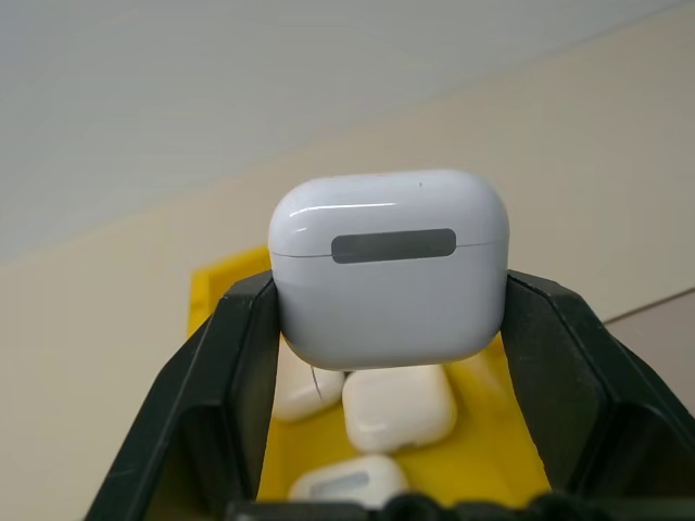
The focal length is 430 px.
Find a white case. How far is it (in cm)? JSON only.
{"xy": [388, 272], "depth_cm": 8.5}
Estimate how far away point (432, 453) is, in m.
0.183
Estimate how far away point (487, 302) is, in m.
0.087
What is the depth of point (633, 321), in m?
0.205
